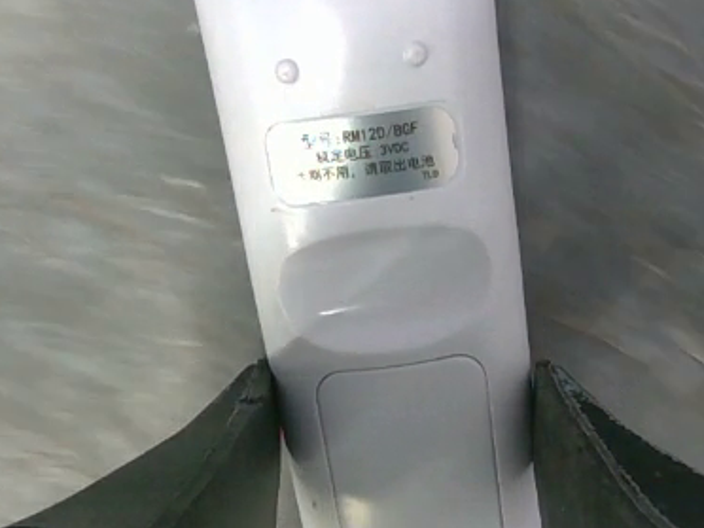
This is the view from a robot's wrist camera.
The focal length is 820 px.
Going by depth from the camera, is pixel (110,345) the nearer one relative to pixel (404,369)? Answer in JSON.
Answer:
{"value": false}
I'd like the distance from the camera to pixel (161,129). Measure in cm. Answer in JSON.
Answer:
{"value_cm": 14.1}
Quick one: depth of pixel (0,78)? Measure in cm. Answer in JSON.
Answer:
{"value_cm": 13.8}
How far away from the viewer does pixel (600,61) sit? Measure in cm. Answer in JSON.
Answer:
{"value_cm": 13.8}
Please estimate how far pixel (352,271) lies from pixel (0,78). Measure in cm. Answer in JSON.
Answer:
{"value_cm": 6.6}
